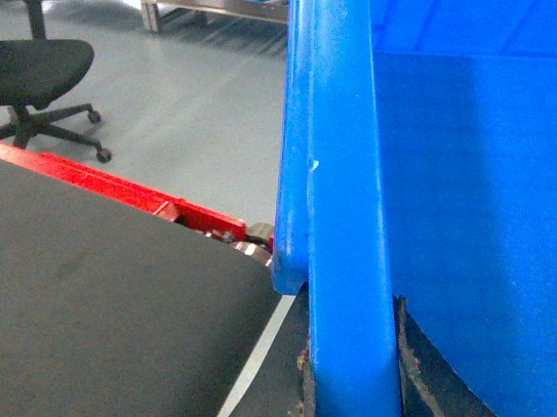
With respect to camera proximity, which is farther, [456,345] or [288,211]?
[456,345]

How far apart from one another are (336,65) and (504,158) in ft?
0.713

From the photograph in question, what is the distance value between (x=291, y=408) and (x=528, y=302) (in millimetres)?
221

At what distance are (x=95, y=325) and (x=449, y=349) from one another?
302mm

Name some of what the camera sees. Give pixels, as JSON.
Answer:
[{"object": "office chair", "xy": [28, 67]}]

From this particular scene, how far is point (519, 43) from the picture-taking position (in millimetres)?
283

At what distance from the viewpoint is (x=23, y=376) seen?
0.371 metres

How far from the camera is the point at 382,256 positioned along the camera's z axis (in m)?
0.079

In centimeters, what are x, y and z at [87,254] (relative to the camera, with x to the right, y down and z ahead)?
(-19.6, 4.8, 44.1)

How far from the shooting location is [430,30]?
275 mm

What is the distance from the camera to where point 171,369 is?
0.376 m

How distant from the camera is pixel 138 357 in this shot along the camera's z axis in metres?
0.368

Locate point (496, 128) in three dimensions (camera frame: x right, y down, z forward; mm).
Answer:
(150, -55, 274)

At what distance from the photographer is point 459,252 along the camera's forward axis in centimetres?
24.5

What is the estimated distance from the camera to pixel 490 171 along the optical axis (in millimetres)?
264

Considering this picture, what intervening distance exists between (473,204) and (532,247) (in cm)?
4.4

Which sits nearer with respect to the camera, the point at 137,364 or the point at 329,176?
the point at 329,176

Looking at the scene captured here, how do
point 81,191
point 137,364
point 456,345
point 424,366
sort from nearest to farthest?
point 424,366, point 456,345, point 137,364, point 81,191
